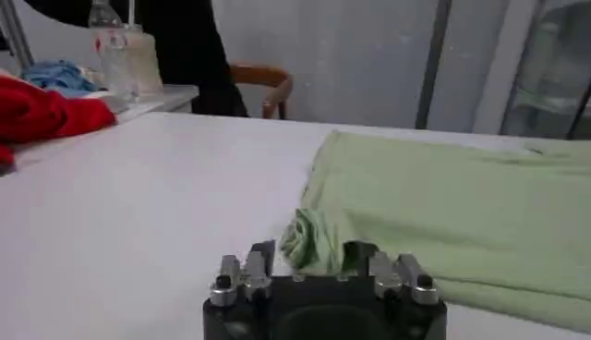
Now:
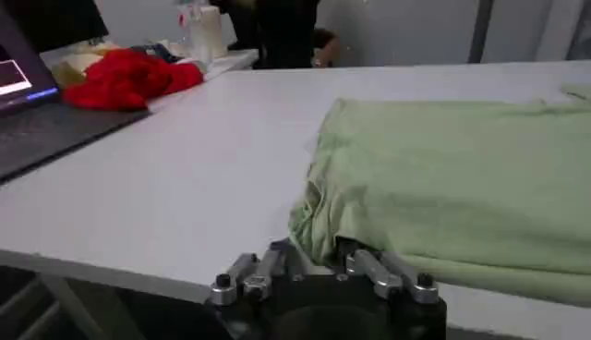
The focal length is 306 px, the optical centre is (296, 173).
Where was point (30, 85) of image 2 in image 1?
out of view
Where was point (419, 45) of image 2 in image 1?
[371, 120]
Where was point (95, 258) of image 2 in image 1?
out of view
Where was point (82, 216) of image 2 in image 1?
out of view
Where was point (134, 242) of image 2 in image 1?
out of view
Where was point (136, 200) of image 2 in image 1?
out of view
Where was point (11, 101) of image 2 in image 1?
out of view
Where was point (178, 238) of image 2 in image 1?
out of view
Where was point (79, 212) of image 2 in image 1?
out of view
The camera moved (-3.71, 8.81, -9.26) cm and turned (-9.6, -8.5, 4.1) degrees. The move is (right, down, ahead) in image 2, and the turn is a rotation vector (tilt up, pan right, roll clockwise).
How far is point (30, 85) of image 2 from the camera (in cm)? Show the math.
In image 1: out of view, so can't triangulate
Depth ≈ 54.5 cm
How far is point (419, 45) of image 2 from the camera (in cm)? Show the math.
In image 1: (371, 120)
Lens distortion: small
Without the rotation = (371, 120) rotated by (9.6, 8.5, -4.1) degrees = (420, 53)
Parallax in y = 53 - 45 = 8 px, too small to triangulate
Depth ≈ 176.2 cm
